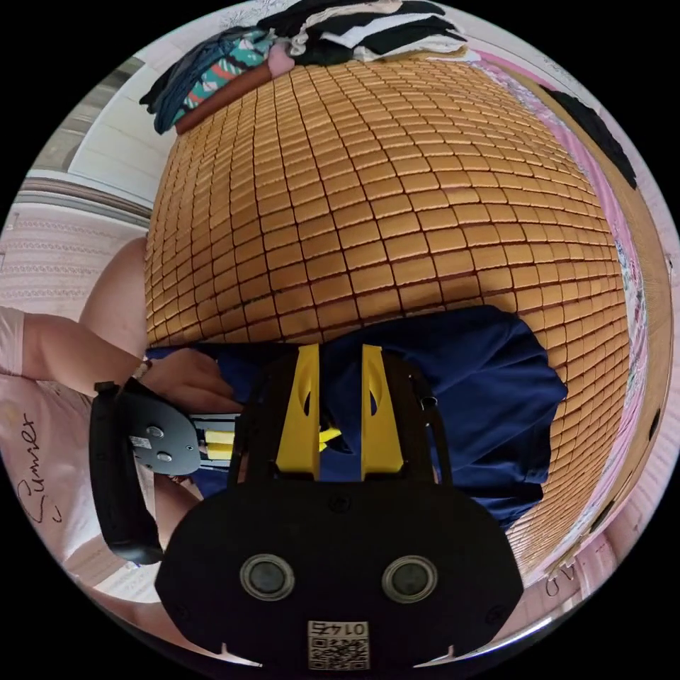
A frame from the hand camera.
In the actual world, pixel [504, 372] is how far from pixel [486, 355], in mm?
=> approx. 29 mm
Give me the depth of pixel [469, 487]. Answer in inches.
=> approx. 6.0 in
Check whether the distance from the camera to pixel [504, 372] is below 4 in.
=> nope
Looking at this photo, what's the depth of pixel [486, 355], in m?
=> approx. 0.128 m
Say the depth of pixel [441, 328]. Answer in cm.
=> approx. 13.9 cm
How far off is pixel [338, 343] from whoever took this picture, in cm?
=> approx. 15.4 cm
